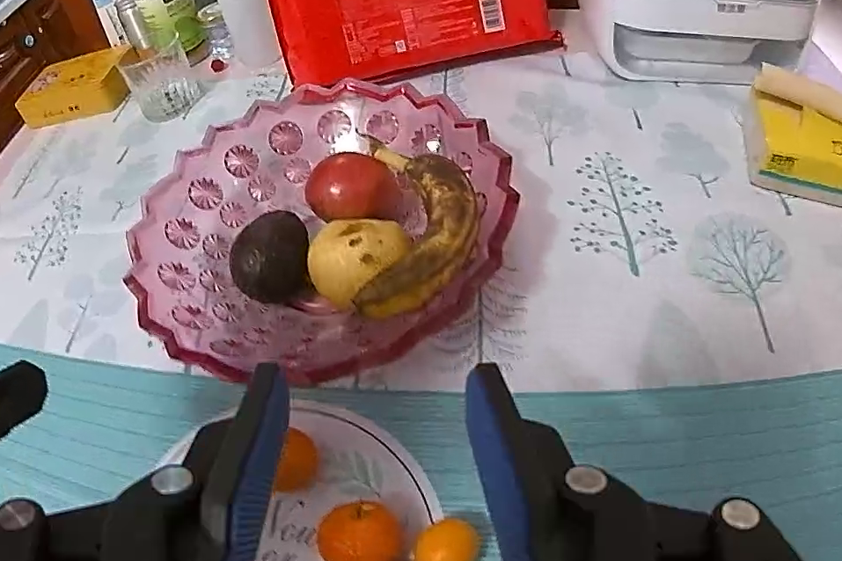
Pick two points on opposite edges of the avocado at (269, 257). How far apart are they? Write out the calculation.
Physical span ≈ 6.4 cm
Endpoints: (269, 213), (269, 302)
Span in pixels = 302 − 213 = 89 px
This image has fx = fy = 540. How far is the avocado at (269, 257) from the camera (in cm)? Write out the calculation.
Depth = focal length × physical span / span in pixels = 540 × 6.4 / 89 = 38.8 cm
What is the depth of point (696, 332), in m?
0.317
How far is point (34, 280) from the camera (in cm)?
46.3
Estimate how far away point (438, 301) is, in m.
0.306
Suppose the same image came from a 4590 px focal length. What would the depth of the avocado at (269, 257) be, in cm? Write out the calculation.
Depth = focal length × physical span / span in pixels = 4590 × 6.4 / 89 = 330.1 cm
